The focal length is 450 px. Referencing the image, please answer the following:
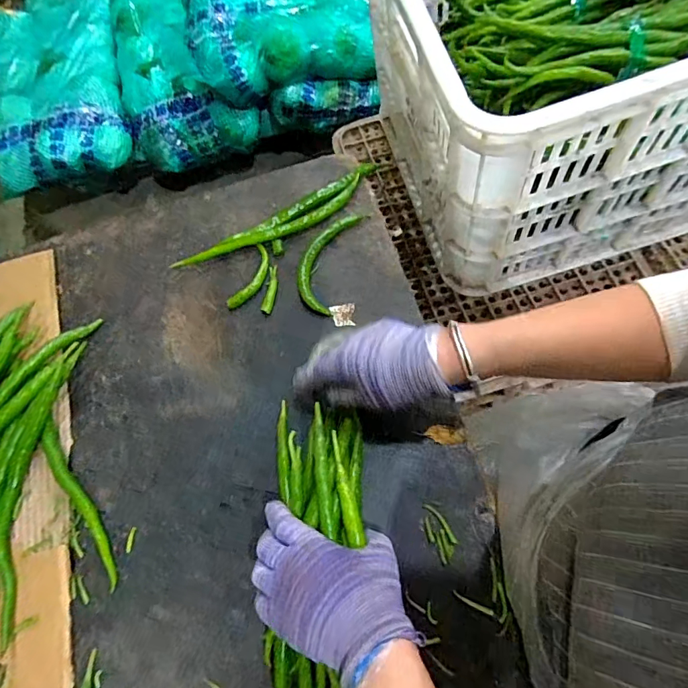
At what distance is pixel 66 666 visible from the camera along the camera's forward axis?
410mm

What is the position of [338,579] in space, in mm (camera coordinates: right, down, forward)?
(-4, 179, 340)

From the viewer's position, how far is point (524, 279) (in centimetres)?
62.8

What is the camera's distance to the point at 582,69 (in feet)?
1.440

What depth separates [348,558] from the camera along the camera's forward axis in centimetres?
35.5

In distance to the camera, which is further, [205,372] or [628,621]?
[205,372]

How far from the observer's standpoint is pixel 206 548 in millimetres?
436

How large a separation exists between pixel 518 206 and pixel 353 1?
1.152m

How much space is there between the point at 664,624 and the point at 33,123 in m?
1.668

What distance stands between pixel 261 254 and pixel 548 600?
431 millimetres

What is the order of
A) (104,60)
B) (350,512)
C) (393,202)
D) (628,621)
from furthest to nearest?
(104,60) > (393,202) > (350,512) > (628,621)

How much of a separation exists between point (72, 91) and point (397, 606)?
158.9 cm

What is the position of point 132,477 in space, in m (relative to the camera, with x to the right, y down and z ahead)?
(-0.219, 0.138, 0.463)

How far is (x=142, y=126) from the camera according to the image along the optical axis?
1.361m

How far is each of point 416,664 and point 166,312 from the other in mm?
421

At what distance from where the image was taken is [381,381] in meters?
0.371

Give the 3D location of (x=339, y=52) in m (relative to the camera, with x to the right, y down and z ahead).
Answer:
(-0.012, -0.824, 1.267)

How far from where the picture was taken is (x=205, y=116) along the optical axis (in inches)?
53.13

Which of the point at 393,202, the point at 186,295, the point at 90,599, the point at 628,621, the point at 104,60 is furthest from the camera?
the point at 104,60

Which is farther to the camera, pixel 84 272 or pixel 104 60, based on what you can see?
pixel 104 60

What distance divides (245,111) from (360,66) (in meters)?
0.361

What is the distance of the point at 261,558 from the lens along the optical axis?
37.8cm

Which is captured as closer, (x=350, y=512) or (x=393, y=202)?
(x=350, y=512)
